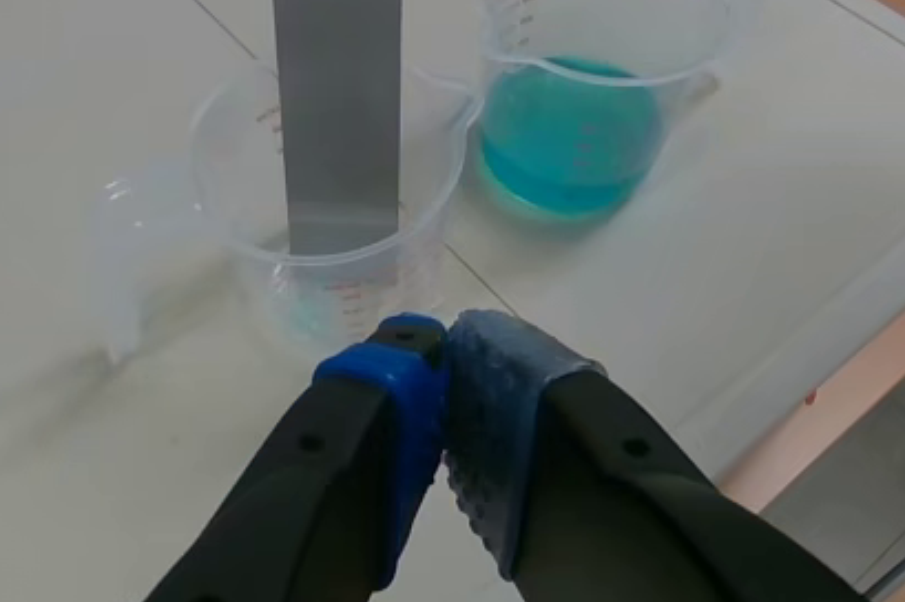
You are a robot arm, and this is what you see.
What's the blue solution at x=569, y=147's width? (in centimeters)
Roughly 7.3 cm.
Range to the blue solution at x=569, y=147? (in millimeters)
The blue solution at x=569, y=147 sits about 346 mm away.
